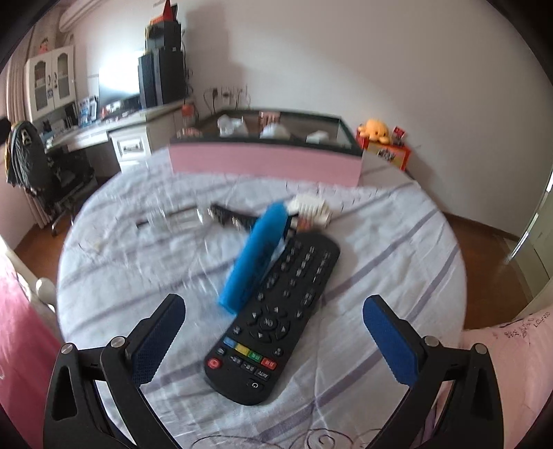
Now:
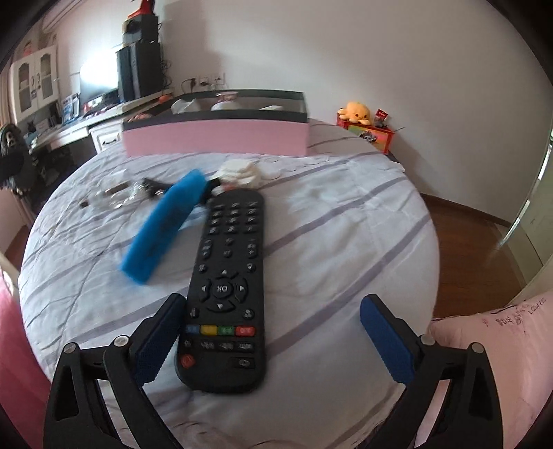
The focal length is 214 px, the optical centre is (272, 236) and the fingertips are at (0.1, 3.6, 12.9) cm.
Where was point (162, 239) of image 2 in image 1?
[257, 272]
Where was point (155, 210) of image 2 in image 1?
[249, 243]
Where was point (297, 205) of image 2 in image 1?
[364, 240]
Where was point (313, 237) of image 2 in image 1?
[382, 270]
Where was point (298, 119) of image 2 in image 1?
[353, 153]
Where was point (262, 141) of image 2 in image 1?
[318, 170]
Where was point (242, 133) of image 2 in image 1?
[300, 162]
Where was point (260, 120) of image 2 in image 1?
[318, 151]
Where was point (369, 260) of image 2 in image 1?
[421, 287]
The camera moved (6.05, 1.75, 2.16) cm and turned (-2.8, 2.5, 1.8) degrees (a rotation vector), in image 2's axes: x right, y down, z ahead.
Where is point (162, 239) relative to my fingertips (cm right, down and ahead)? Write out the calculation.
Match in image 1: (257, 272)
Lens distortion: too large to triangulate
Estimated depth ≈ 13.5 cm
Right of the camera ≈ -7.7 cm
Down from the camera ≈ 0.2 cm
From the fingertips = (right, down, depth) - fingertips = (-7.7, 0.2, 13.5) - (0.1, 3.6, 12.9) = (-7.8, -3.4, 0.6) cm
Between the fingers? no
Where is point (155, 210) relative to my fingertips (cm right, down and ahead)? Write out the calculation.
Match in image 1: (249, 243)
Lens distortion: too large to triangulate
Estimated depth ≈ 13.6 cm
Right of the camera ≈ -8.4 cm
Down from the camera ≈ -1.9 cm
From the fingertips = (right, down, depth) - fingertips = (-8.4, -1.9, 13.6) - (0.1, 3.6, 12.9) = (-8.5, -5.5, 0.7) cm
Between the fingers? no
